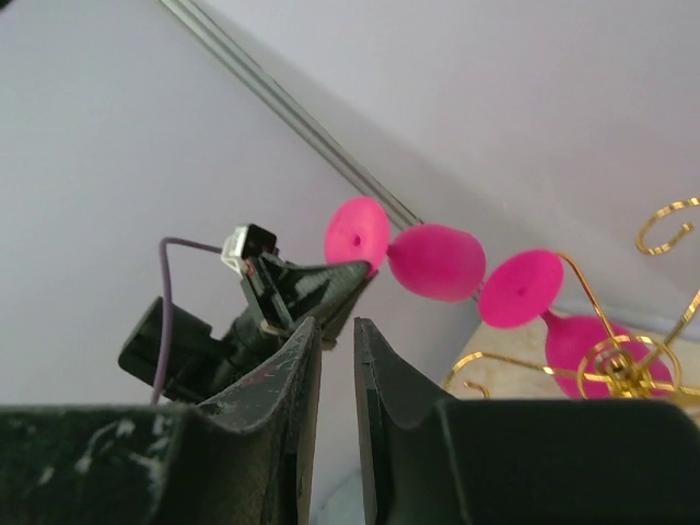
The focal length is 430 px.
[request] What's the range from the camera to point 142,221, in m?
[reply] Approximately 0.676 m.
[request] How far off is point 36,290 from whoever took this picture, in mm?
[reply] Estimated at 632 mm.
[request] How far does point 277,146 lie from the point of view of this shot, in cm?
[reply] Approximately 74.3 cm.
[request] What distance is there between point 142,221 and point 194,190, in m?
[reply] About 0.093 m.
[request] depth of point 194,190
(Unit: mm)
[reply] That's 700 mm.
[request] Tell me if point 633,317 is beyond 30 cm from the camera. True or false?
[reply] true
